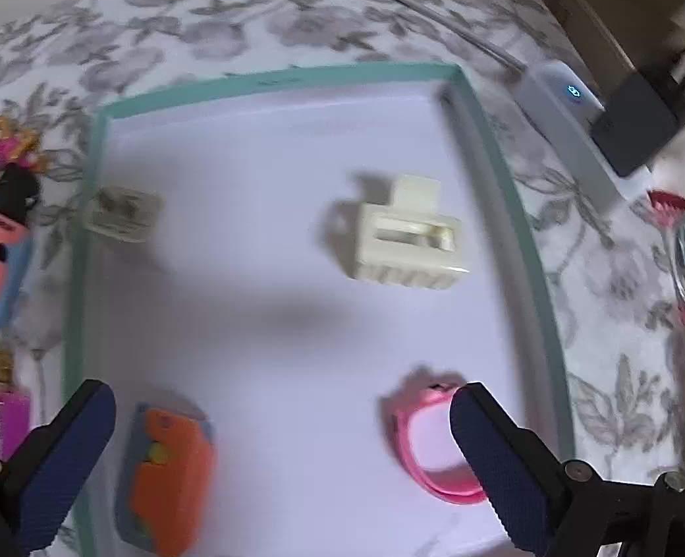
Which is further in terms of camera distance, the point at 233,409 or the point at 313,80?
the point at 313,80

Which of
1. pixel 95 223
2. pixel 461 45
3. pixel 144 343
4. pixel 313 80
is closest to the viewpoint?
pixel 95 223

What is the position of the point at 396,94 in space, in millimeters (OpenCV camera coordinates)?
(39, -120, 247)

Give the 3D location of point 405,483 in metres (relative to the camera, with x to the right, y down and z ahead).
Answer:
(0.033, 0.097, 0.176)

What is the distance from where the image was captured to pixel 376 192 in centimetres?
22.5

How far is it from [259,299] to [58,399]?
128 mm

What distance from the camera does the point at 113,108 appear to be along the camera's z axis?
0.209 metres

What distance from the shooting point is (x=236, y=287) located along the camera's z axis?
20.2 centimetres

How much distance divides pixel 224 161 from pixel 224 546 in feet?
0.697

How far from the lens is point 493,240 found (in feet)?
0.722

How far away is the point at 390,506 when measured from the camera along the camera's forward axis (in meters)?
0.172

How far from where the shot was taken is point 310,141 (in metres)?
0.234

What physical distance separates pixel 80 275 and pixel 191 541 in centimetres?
14.3

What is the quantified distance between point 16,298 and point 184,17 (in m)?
0.266

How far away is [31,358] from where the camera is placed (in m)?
0.181

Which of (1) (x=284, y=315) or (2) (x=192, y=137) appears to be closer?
(1) (x=284, y=315)

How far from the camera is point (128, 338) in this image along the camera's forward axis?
0.620ft

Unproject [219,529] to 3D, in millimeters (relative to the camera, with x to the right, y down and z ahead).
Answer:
(-54, 122, 161)

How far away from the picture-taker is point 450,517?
17.1 cm

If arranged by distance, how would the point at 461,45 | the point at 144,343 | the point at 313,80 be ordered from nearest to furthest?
the point at 144,343 < the point at 313,80 < the point at 461,45

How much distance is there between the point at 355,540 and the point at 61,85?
38.2cm

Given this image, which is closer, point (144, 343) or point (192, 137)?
point (144, 343)

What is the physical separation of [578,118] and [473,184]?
0.098 metres
